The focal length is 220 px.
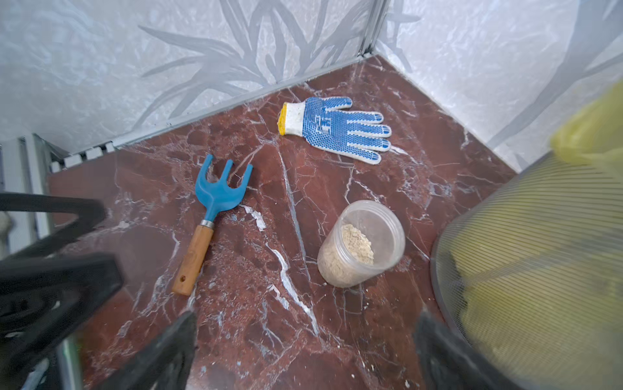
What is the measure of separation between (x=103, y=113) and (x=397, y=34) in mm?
653

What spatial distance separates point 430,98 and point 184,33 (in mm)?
518

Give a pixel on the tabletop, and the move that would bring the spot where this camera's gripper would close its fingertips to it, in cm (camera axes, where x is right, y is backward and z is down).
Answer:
(256, 189), offset (-7.7, -25.5, -6.0)

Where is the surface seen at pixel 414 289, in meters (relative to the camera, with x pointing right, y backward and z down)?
(0.155, -0.307, 0.122)

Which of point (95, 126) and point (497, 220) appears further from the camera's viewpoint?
point (95, 126)

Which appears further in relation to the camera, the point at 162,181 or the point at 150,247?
the point at 162,181

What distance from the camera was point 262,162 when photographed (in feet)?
1.230

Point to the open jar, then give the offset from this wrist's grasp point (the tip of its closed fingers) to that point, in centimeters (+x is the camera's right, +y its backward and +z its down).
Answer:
(361, 244), offset (5.5, -11.9, -0.6)

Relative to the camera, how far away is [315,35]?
0.513 meters

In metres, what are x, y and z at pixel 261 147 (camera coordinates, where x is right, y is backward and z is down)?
(-0.076, -0.389, -0.081)

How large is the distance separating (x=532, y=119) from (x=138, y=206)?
0.687 m

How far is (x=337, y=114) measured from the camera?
17.22 inches

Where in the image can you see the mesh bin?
(539, 264)

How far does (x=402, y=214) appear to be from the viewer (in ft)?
1.176

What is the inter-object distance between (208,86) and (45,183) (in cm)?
29.9

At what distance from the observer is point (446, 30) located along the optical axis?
45.6 cm

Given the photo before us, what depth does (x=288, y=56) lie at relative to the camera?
0.513 meters

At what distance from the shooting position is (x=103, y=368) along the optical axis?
0.768 ft

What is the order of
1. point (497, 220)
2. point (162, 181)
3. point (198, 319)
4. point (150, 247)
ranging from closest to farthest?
1. point (497, 220)
2. point (198, 319)
3. point (150, 247)
4. point (162, 181)

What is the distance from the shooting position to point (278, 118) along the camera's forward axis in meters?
0.427
